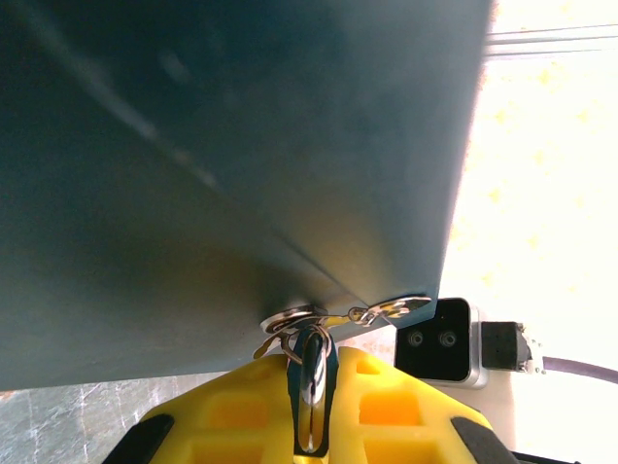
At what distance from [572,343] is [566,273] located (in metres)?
0.107

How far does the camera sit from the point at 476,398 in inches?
7.38

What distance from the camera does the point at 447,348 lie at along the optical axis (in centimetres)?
19.2

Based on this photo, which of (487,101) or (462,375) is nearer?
(462,375)

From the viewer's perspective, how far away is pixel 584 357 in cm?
57.5

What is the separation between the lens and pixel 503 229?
637mm

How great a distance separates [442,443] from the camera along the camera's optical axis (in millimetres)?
56

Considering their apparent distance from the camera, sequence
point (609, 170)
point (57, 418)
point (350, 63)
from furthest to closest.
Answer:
point (609, 170), point (57, 418), point (350, 63)

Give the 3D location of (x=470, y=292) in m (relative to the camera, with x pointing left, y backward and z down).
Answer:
(-0.269, -0.635, 0.100)

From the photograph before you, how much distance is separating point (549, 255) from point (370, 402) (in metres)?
0.657

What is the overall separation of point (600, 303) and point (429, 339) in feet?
1.775

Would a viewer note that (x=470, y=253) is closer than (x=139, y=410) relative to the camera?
No

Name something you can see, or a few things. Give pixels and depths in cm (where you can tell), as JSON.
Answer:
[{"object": "padlock", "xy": [310, 386], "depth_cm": 6.7}, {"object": "painted box", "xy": [242, 144]}]

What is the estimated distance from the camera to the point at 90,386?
0.149m

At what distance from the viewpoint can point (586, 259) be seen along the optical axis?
23.43 inches

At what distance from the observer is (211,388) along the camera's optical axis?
73mm

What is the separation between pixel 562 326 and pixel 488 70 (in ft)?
1.483

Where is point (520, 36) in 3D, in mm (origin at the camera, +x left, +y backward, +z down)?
(-362, -653, -335)
